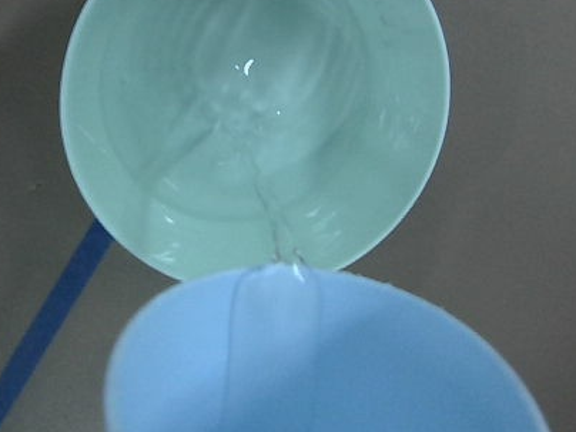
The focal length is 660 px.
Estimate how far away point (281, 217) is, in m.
0.239
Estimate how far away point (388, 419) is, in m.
0.164
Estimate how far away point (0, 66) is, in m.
0.225
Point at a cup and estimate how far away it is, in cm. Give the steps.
Pixel: (268, 368)
Edges: (109, 367), (509, 367)
Size in pixels = 509 − 109 = 400 px
Physical size ≈ 9.6 cm
Distance from the camera = focal length × physical size ÷ size in pixels = 660 × 9.6 ÷ 400 = 15.8 cm
